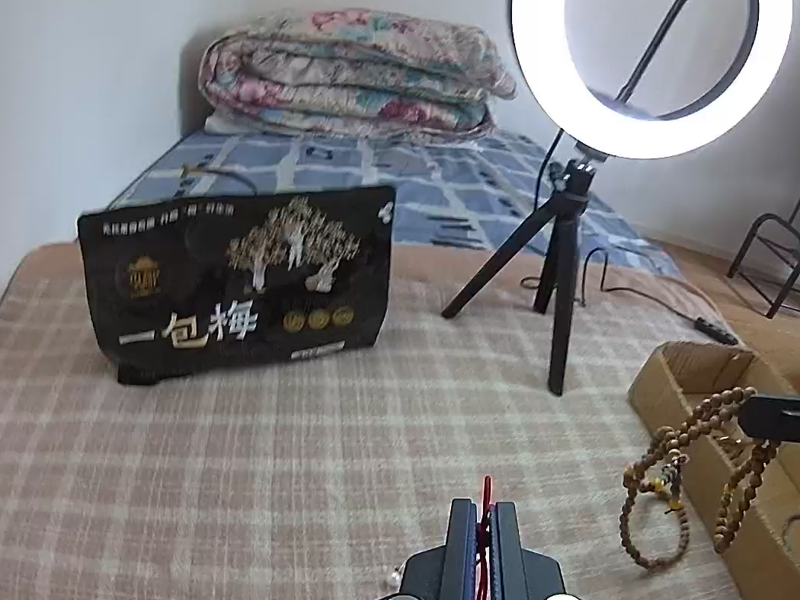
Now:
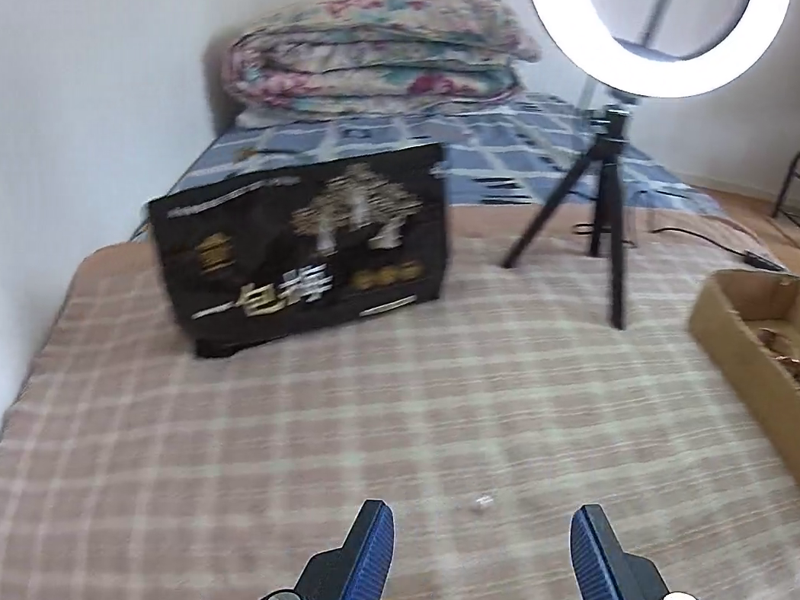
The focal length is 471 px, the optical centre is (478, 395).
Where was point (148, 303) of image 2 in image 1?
[80, 315]
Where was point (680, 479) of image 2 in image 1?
[606, 563]
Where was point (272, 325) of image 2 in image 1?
[197, 358]
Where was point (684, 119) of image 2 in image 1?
[651, 172]
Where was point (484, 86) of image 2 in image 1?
[455, 119]
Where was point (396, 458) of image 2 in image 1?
[308, 521]
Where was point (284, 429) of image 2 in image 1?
[198, 476]
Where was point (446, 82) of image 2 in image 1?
[416, 111]
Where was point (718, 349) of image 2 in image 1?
[657, 425]
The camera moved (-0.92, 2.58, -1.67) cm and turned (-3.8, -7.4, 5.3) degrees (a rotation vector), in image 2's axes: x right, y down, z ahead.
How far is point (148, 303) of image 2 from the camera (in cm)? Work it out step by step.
Match in image 1: (80, 315)
Lens distortion: too large to triangulate
Depth ≈ 38.8 cm
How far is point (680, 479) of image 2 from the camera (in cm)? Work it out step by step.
Match in image 1: (606, 563)
Lens distortion: too large to triangulate
Depth ≈ 30.7 cm
